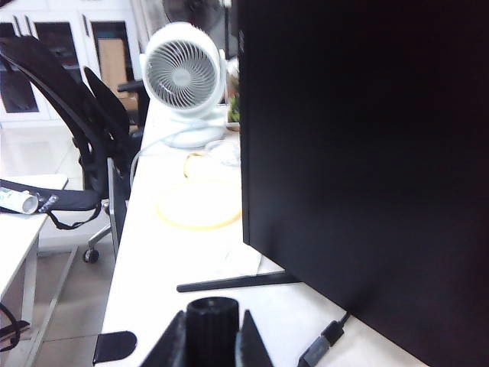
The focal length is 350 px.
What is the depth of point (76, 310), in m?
1.380
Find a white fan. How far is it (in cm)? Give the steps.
Position in the image: (182, 63)
Edges: (183, 22), (183, 147)
Size in the image = 147 - 22 = 125 px
Actual size ≈ 32.5 cm
Depth = focal length · actual size / size in the image = 350 · 32.5 / 125 = 91.0 cm
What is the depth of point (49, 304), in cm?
139.7
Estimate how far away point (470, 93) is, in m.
0.249
